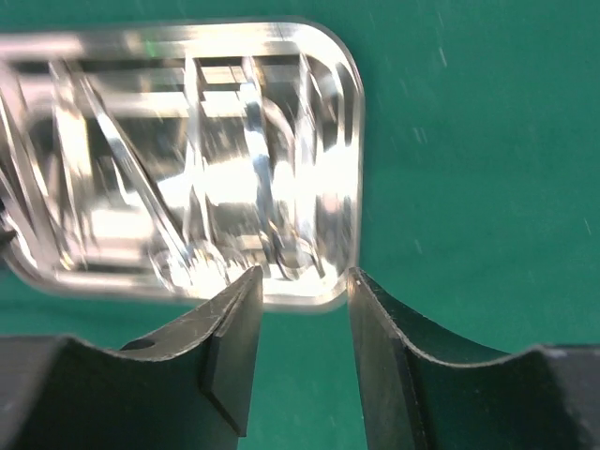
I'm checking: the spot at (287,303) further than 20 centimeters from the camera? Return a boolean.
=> true
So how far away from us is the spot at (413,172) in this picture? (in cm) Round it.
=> 20 centimeters
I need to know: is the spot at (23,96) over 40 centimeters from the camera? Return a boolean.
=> false
